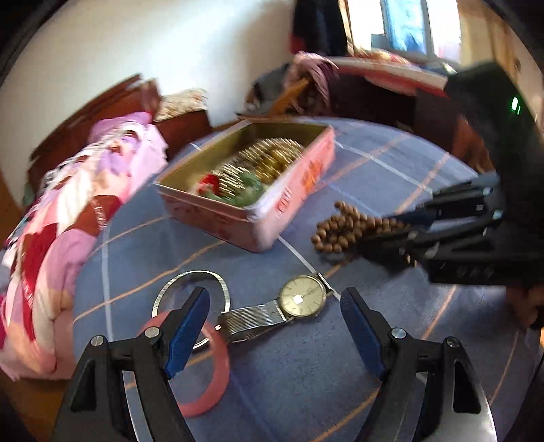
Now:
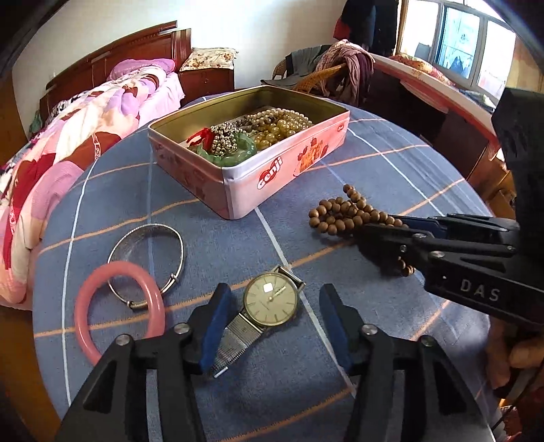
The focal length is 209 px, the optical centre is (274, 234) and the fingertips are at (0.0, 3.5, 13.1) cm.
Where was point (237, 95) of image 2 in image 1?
[226, 135]
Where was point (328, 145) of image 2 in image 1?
[323, 163]
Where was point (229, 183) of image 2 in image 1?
[254, 220]
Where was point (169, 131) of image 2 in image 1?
[177, 183]
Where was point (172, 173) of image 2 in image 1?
[190, 222]
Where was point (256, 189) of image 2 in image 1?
[276, 220]
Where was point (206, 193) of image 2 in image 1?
[232, 234]
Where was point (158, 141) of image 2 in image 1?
[172, 196]
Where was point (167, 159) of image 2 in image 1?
[183, 210]
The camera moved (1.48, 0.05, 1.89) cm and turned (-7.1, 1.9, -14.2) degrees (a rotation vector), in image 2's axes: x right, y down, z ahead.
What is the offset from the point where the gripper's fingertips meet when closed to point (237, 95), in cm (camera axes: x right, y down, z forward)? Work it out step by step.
In image 1: (226, 135)
Lens distortion: too large to triangulate
Depth by eye ≈ 24.4 cm
Right of the camera ≈ -5.2 cm
Down from the camera ≈ -19.7 cm
Offset = (right, down, depth) − fingertips = (-5.2, -19.7, 24.4) − (0.0, 3.5, 13.1) = (-5.2, -23.2, 11.3) cm
Is that point where the fingertips would close? no
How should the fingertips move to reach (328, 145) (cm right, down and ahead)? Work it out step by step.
In image 1: (323, 163)
Lens distortion: too large to triangulate
Depth by eye ≈ 21.1 cm
Right of the camera ≈ 6.0 cm
Down from the camera ≈ -9.9 cm
Offset = (right, down, depth) − fingertips = (6.0, -9.9, 21.1) − (0.0, 3.5, 13.1) = (6.0, -13.4, 8.0) cm
Is that point where the fingertips would close? no
